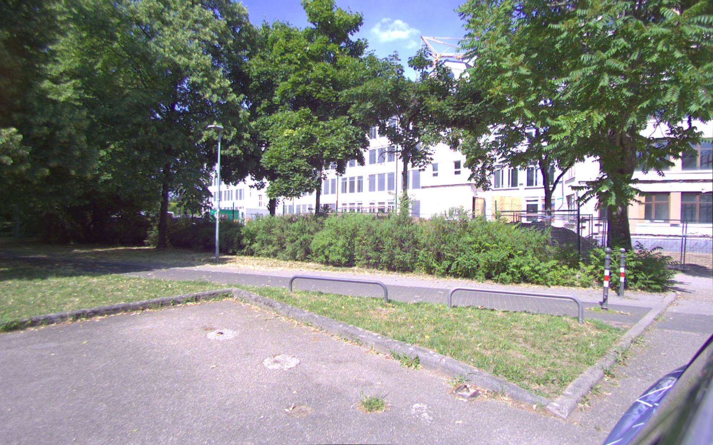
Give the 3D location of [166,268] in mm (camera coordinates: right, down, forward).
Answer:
(-5410, 1413, 10751)

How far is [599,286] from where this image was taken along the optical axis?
881cm

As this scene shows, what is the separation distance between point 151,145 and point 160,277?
20.6ft

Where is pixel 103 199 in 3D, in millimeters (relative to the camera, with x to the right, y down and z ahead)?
(-12384, -919, 18376)

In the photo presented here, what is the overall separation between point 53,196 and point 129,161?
3.26 metres

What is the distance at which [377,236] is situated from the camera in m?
11.0

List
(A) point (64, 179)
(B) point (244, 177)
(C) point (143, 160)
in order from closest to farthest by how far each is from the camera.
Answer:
(A) point (64, 179), (C) point (143, 160), (B) point (244, 177)

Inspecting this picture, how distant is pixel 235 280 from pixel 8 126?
21.3 feet

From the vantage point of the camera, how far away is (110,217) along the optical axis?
2106cm

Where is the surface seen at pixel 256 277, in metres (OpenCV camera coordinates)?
(-2.42, 1.45, 9.36)

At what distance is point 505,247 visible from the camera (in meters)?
9.65

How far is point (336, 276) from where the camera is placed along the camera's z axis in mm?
9764

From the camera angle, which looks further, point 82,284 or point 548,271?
point 548,271

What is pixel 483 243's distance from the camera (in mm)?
9958

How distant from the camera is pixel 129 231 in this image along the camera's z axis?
18.4 meters

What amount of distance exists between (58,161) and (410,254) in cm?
932

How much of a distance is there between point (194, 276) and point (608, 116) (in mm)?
10470

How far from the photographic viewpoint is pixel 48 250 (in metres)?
15.5

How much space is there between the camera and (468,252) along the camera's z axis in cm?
1031

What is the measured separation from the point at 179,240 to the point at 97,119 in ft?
19.3

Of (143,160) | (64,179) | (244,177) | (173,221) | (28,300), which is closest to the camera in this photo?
(28,300)

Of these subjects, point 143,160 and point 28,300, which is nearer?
point 28,300

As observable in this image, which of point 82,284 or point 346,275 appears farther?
point 346,275
